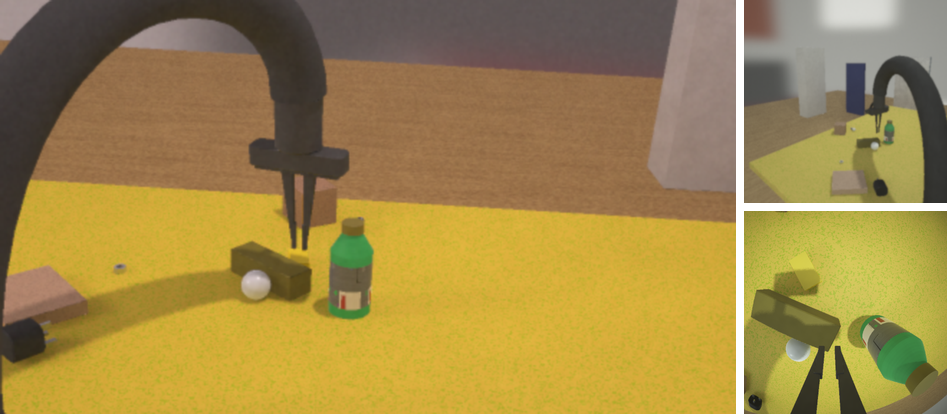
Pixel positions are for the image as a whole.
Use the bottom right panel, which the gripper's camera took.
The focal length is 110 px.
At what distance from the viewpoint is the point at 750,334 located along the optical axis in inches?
6.19

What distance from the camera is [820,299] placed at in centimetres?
16.4

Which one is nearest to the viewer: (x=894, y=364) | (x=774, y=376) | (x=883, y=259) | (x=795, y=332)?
(x=894, y=364)

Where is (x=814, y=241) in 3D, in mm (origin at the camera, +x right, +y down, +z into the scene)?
(-45, -109, 142)

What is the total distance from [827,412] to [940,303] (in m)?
0.428

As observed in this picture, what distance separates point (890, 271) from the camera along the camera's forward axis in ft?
0.554

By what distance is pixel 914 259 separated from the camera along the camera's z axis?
0.171m

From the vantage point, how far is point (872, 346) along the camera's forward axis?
0.422 feet

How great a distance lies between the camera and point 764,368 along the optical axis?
17.7 centimetres

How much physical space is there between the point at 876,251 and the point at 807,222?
123 millimetres

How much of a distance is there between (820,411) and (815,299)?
0.322m

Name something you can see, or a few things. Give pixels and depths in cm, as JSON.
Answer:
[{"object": "block", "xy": [795, 319], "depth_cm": 12.7}, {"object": "bottle", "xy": [898, 354], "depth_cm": 8.9}, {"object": "charger", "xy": [755, 403], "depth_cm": 17.0}, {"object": "ball", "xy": [797, 350], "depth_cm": 13.7}]

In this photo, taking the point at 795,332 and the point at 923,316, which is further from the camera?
the point at 923,316

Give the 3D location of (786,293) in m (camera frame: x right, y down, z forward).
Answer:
(-0.092, -0.030, 0.153)

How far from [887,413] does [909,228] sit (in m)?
2.650

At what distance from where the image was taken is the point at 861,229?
5.79 inches

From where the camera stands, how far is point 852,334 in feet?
0.602
